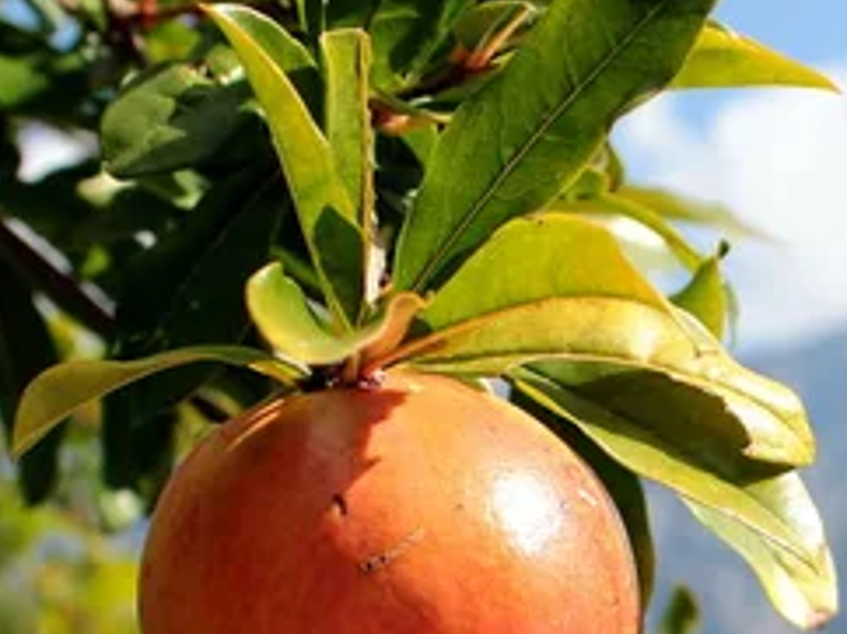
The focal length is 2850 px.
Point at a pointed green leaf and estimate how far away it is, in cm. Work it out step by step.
Pixel: (638, 376)
Edge pixels: (428, 334), (810, 436)
Span in the image = √((810 − 428)² + (436 − 334)²) = 395 px
Actual span ≈ 5.9 cm
Depth = focal length × actual span / span in the image = 2850 × 5.9 / 395 = 42.6 cm
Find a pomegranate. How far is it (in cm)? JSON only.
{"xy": [386, 632], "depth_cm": 39.5}
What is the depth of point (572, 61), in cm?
43.1
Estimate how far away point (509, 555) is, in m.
0.40
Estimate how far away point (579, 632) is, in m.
0.41
